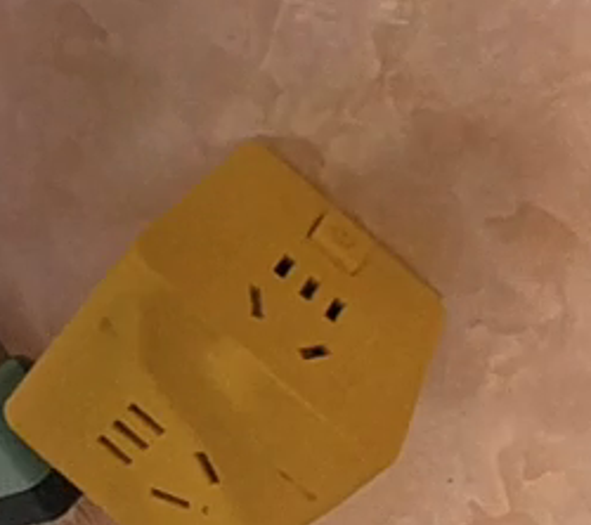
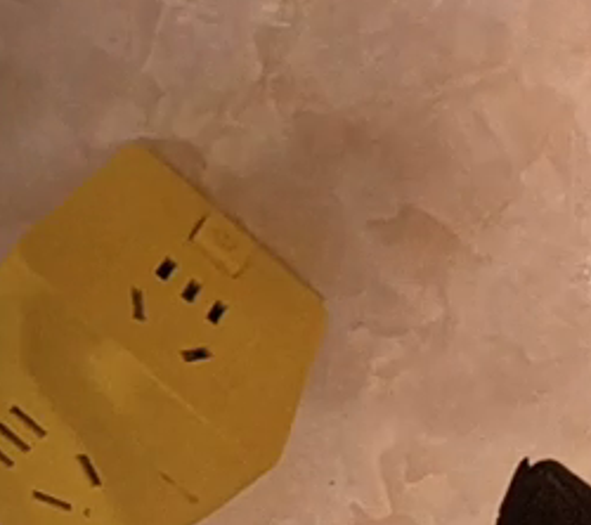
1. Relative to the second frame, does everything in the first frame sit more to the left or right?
right
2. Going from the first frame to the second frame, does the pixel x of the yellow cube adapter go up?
no
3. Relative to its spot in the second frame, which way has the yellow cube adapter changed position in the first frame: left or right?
right
